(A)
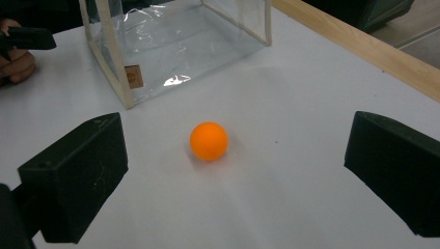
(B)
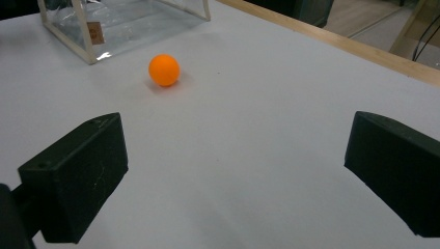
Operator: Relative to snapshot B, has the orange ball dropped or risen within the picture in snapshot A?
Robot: Dropped
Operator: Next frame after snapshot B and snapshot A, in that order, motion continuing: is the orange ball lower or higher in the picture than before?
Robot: Lower
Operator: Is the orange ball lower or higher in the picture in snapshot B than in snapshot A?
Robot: Higher
